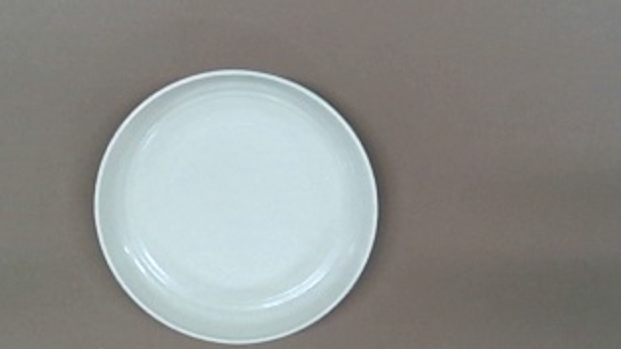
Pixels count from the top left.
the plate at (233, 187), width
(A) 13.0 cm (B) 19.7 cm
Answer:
(B)
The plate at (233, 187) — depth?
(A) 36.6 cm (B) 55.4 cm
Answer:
(B)
